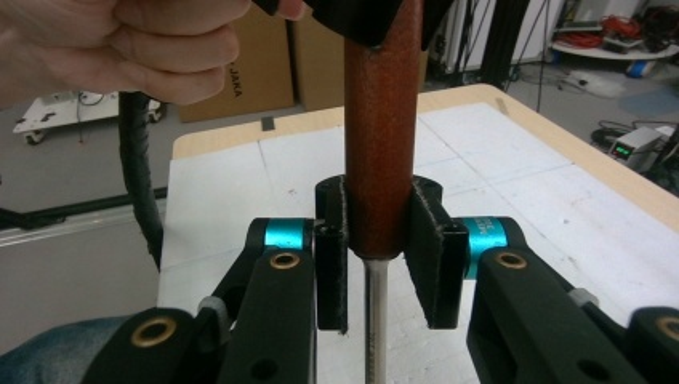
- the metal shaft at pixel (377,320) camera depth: 118 millimeters
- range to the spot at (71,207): 1349 millimeters
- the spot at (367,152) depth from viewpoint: 91 millimeters
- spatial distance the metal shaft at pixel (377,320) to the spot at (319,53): 1806 millimeters
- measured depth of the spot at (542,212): 382 millimeters
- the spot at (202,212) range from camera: 396 millimeters
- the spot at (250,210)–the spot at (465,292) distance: 240 millimeters
